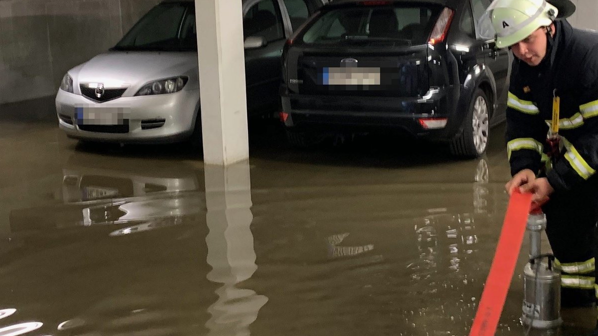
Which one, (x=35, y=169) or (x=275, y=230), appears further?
(x=35, y=169)

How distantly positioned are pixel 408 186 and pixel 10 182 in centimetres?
345

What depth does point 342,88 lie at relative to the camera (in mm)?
7751

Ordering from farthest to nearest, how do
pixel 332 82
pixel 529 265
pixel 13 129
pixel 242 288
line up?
pixel 13 129, pixel 332 82, pixel 242 288, pixel 529 265

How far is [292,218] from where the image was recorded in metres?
6.47

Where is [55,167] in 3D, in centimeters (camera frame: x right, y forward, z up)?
(-225, 859, 0)

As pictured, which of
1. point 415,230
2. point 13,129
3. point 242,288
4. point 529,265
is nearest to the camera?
point 529,265

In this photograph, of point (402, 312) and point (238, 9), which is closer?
point (402, 312)

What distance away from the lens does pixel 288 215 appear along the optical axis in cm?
655

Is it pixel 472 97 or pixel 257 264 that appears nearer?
pixel 257 264

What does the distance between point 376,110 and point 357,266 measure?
99.5 inches

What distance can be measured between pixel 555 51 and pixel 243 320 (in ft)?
6.70

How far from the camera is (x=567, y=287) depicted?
4516mm

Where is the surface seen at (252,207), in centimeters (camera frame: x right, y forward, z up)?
(-35, 685, -30)

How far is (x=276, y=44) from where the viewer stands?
32.0 feet

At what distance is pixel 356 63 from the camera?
765cm

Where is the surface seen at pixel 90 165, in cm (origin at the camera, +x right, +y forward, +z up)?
(-193, 861, 2)

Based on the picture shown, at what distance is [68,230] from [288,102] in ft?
8.20

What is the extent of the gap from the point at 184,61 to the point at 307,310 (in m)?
4.71

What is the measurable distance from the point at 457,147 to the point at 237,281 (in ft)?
11.1

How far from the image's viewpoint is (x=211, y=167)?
8.33 metres

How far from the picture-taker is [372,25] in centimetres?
797

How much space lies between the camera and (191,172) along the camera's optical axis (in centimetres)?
818
